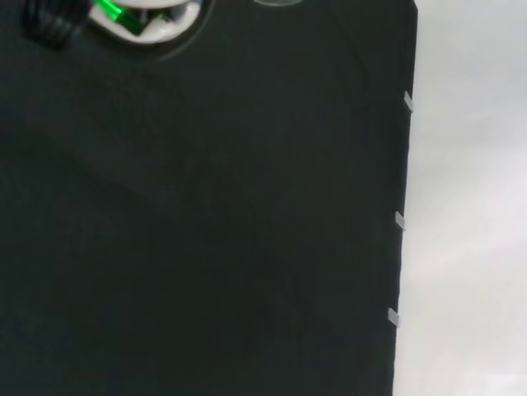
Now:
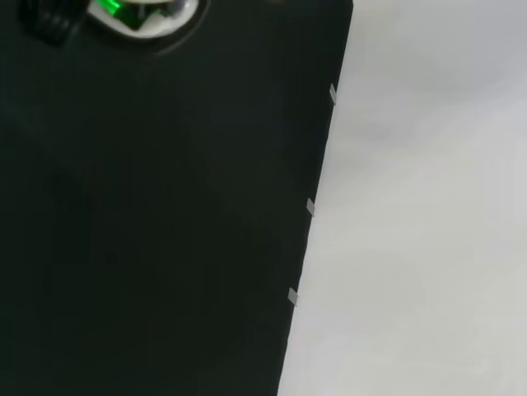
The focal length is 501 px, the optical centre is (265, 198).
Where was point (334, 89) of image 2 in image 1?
[409, 96]
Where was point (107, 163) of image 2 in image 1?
[184, 193]
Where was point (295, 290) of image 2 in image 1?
[395, 311]
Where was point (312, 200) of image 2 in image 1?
[401, 214]
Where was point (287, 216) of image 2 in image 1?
[375, 232]
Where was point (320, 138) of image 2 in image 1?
[400, 148]
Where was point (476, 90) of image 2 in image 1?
out of view
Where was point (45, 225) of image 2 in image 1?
[132, 258]
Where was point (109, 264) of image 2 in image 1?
[197, 293]
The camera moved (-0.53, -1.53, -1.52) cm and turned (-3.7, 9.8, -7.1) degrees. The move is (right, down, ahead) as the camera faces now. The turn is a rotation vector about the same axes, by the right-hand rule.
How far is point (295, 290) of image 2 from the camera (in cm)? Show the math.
In image 1: (395, 311)
Lens distortion: small
Corrected for the turn = (395, 311) rotated by (3.7, -9.8, 7.1) degrees = (293, 284)
Parallax in y = 284 − 290 = -6 px, too small to triangulate
Estimated depth ≈ 86.1 cm
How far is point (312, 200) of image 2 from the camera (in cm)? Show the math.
In image 1: (401, 214)
Lens distortion: small
Corrected for the turn = (401, 214) rotated by (3.7, -9.8, 7.1) degrees = (311, 193)
Parallax in y = 193 − 200 = -7 px, too small to triangulate
Estimated depth ≈ 92.3 cm
